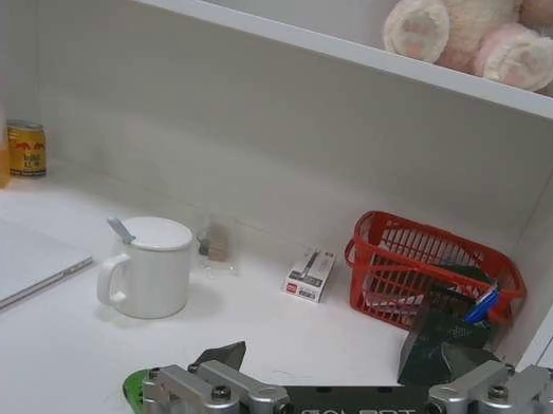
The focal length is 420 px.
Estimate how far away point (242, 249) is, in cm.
71.1
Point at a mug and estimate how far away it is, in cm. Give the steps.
Pixel: (152, 267)
Endpoints: (138, 318), (153, 217)
Span in the image = √((153 − 138)² + (318 − 217)²) = 102 px
Actual span ≈ 12.3 cm
Depth = focal length × actual span / span in the image = 420 × 12.3 / 102 = 50.6 cm
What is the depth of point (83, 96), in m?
0.806
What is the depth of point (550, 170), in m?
0.637
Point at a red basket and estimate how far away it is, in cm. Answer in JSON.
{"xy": [435, 277], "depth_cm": 55.1}
